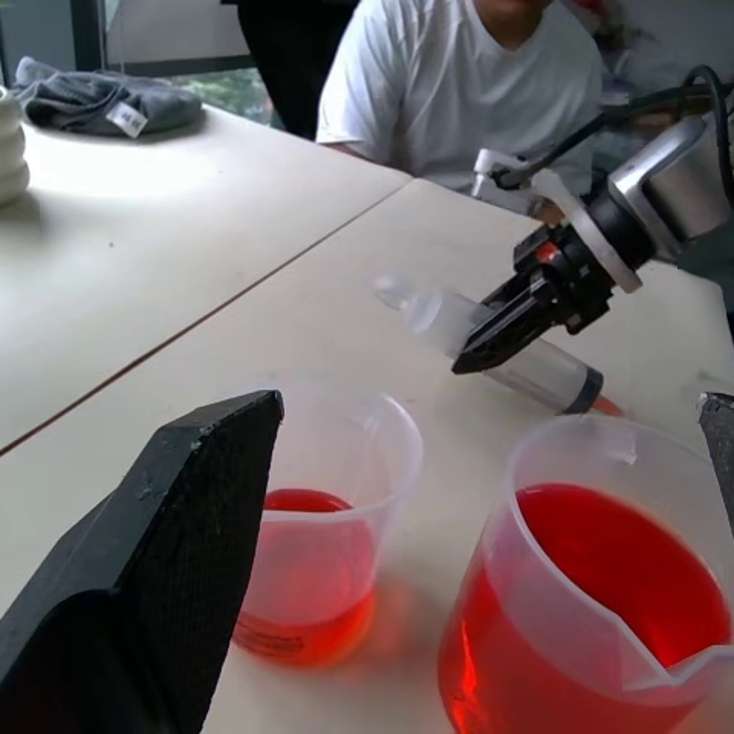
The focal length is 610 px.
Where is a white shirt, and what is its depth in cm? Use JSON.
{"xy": [424, 90], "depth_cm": 93.9}
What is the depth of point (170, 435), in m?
0.08
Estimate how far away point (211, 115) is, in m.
0.75
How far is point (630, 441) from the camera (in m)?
0.23
